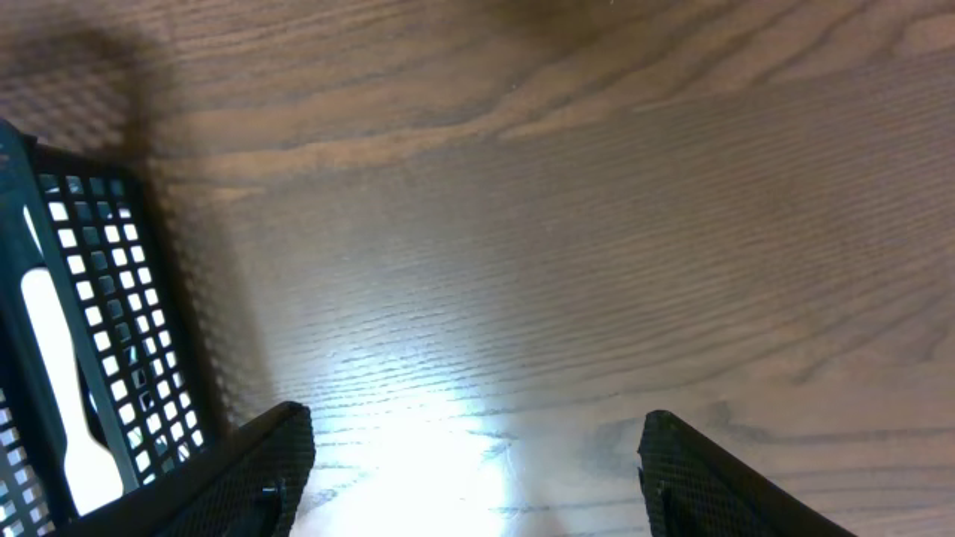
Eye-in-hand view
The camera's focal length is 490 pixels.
(1) What's the along-axis gap between the gripper tips and the dark basket located at (90, 300)? Answer in m.
Solution: around 0.118 metres
(2) State the lateral offset of the dark basket located at (90, 300) with respect to the gripper tips. Answer in m.
Solution: left by 0.174 metres
